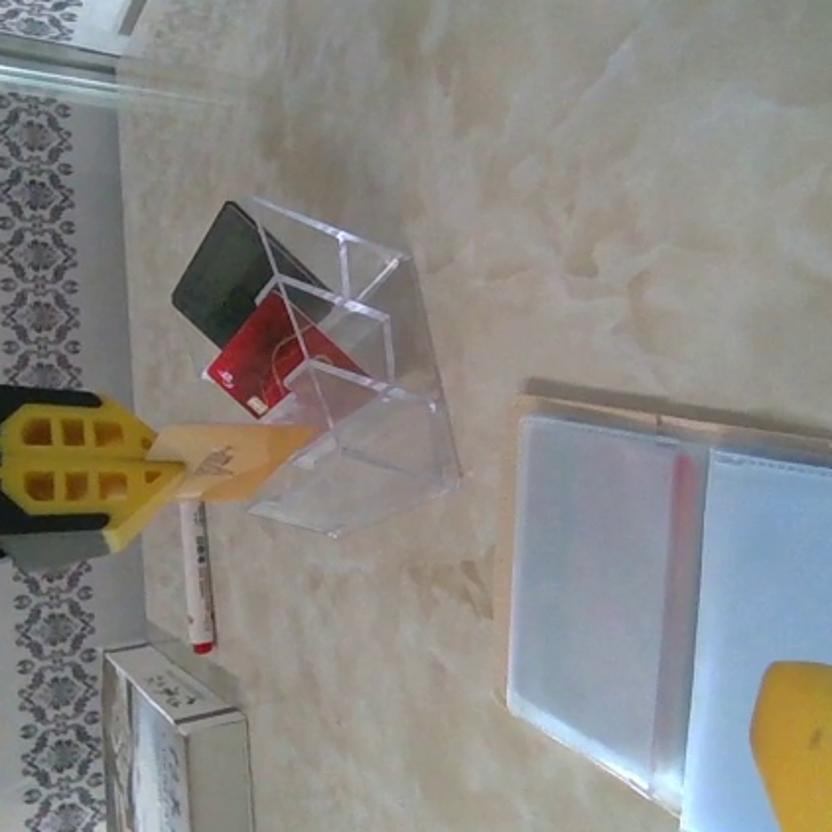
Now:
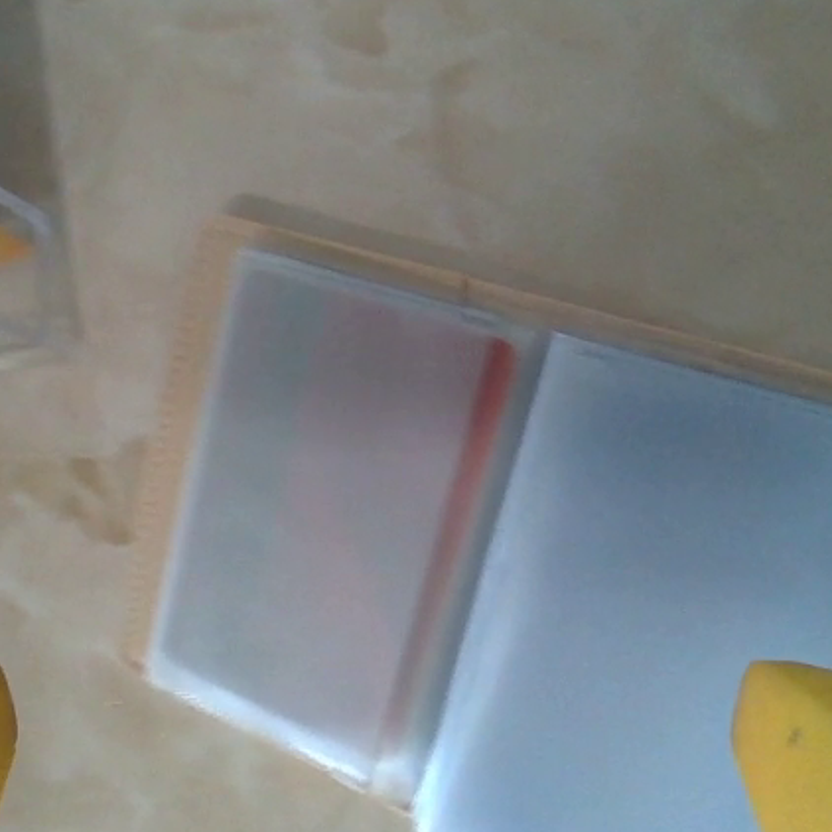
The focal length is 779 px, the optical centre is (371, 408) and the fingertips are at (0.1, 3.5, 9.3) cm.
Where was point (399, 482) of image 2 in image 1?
[636, 563]
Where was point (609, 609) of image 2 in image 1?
[777, 649]
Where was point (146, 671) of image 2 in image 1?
[509, 709]
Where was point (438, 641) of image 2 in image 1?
[677, 680]
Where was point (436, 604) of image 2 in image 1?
[673, 652]
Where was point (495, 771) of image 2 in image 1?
[725, 780]
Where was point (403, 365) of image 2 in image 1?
[625, 481]
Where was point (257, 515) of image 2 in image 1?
[557, 594]
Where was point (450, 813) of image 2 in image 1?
[696, 810]
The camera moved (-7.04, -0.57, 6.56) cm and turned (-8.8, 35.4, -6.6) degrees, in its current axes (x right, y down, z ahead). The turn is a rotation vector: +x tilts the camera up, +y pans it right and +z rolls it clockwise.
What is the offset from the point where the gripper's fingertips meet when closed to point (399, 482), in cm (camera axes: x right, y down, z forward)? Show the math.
Same point in image 1: (636, 563)
Lens distortion: small
Without the rotation = (636, 563) rotated by (8.8, -35.4, 6.6) degrees = (126, 438)
Disparity in x = 126 - 399 = -273 px
Pixels from centre = 126 - 371 = -245 px
Depth = (focal length · move right - pixels from centre · move ahead) / disparity = (779 · (-7.04) - (-245) · 6.56) / (-273) = (-5484.16 - (-1607.2)) / (-273) = -3876.96 / (-273) = 14.2 cm
Right of the camera = (x - centre x) · depth / focal length = (399 - 371) · 14.2 / 779 = 0.5 cm
Down from the camera = (y - centre y) · depth / focal length = (482 - 408) · 14.2 / 779 = 1.3 cm
From the fingertips = (right, down, depth) - fingertips = (0.5, 1.3, 14.2) - (0.1, 3.5, 9.3) = (0.4, -2.2, 4.9) cm
Between the fingers? no
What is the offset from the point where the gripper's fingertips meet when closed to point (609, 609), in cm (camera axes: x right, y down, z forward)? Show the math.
Same point in image 1: (777, 649)
Lens distortion: small
Without the rotation = (777, 649) rotated by (8.8, -35.4, 6.6) degrees = (240, 516)
Disparity in x = 240 - 609 = -369 px
Pixels from centre = 240 - 371 = -131 px
Depth = (focal length · move right - pixels from centre · move ahead) / disparity = (779 · (-7.04) - (-131) · 6.56) / (-369) = (-5484.16 - (-859.36)) / (-369) = -4624.8 / (-369) = 12.5 cm
Right of the camera = (x - centre x) · depth / focal length = (609 - 371) · 12.5 / 779 = 3.8 cm
Down from the camera = (y - centre y) · depth / focal length = (609 - 408) · 12.5 / 779 = 3.2 cm
From the fingertips = (right, down, depth) - fingertips = (3.8, 3.2, 12.5) - (0.1, 3.5, 9.3) = (3.7, -0.3, 3.2) cm
Between the fingers? no
